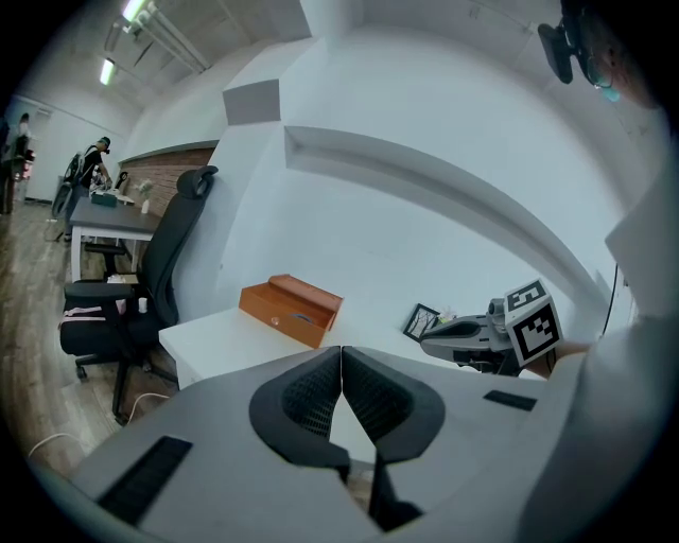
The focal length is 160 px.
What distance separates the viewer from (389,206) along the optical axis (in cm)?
71.0

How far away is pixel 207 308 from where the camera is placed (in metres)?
0.663

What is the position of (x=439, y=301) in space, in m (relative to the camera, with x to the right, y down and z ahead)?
(0.473, 0.147, 0.684)

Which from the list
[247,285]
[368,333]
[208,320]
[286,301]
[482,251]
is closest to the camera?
[208,320]

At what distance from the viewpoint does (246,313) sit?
384 mm

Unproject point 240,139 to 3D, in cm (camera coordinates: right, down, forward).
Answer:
(-52.8, -69.8, 62.5)

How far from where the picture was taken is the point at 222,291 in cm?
68.8

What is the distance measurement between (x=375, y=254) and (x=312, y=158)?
621mm

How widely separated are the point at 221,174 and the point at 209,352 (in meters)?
0.864

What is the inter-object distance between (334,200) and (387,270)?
42.4cm

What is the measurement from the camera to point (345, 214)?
2.437ft

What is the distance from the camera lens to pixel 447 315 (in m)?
0.556

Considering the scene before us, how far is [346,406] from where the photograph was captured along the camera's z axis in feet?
0.723

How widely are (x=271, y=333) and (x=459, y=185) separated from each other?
95.9cm

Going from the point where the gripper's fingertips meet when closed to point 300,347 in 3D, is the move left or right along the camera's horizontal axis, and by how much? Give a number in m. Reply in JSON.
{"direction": "left", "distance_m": 0.099}

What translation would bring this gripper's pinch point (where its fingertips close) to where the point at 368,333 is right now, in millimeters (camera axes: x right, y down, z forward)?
(99, 182, 462)

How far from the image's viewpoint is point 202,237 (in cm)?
66.1

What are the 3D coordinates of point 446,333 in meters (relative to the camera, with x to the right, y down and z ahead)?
(0.176, 0.104, 0.229)

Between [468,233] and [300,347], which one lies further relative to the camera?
[468,233]

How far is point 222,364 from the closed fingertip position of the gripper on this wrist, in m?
0.241

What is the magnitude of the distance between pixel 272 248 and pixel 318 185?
0.411m

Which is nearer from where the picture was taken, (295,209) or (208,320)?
(208,320)

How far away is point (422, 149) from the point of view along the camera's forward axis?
1.718 ft

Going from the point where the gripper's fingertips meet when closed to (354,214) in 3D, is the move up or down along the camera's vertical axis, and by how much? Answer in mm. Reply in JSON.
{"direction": "up", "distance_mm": 321}

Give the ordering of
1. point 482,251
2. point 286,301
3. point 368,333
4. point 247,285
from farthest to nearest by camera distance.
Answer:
point 247,285, point 482,251, point 368,333, point 286,301

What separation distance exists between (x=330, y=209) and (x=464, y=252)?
687 millimetres

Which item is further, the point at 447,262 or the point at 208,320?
the point at 447,262
